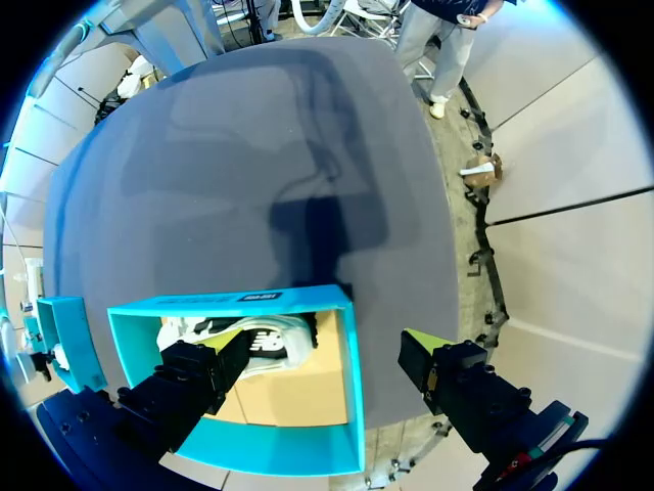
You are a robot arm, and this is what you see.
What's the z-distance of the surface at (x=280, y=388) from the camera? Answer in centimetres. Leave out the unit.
33.5
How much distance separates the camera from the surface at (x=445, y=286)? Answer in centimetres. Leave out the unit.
35.9
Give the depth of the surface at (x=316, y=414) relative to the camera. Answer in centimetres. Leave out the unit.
33.2
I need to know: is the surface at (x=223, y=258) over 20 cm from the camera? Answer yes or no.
Yes.
